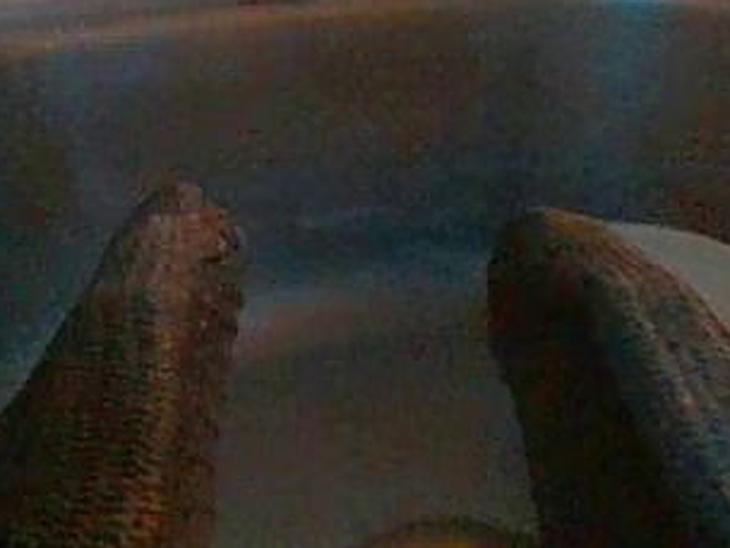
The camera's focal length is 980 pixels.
(1) For this image, determine the depth of point (x=301, y=22). Give it in cm. No need to be exact. Just the number.
Solution: 49
(2) Point (x=346, y=280) — depth in cm? No need to be exact. Just the number.
Solution: 55
(3) Could you check if point (x=711, y=368) is closer to the camera than 15 centimetres? (Y/N)
Solution: Y
(4) How far away does point (x=611, y=207) sit from the point where this was shot in cm? No need to be exact. Just the number.
Solution: 60
(5) Which has the lower depth value, point (x=6, y=469) or point (x=164, y=229)?
Solution: point (x=6, y=469)
